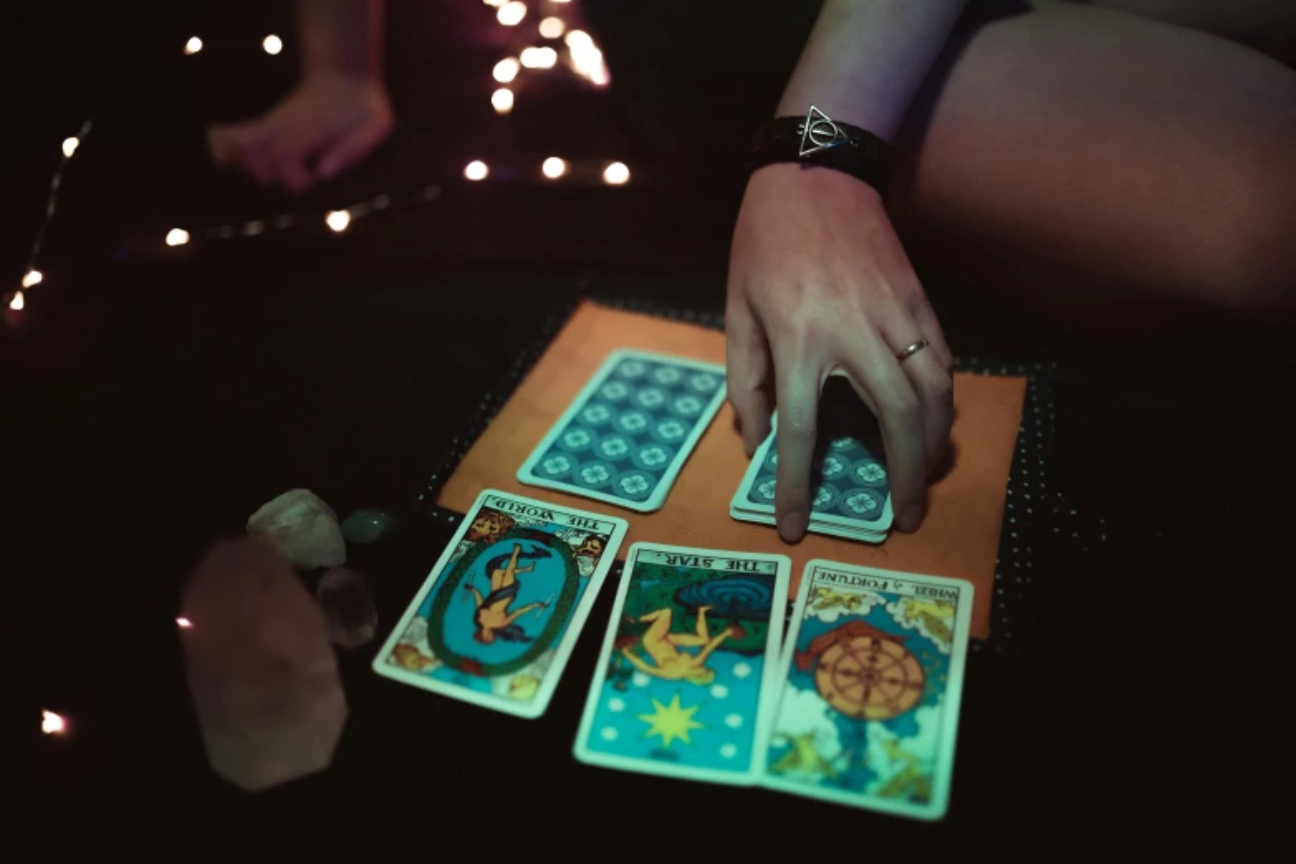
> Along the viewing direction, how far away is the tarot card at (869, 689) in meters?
Around 0.536 m.
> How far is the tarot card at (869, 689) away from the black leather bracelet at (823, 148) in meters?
I get 0.268 m.
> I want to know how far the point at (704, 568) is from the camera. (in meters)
Maybe 0.595 m.
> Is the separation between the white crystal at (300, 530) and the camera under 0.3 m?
No.
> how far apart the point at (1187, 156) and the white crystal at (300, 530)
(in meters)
It's about 0.475 m.
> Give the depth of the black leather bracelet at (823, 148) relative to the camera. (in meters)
Approximately 0.633 m.
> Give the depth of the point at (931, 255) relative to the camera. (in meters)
That's 0.760 m.
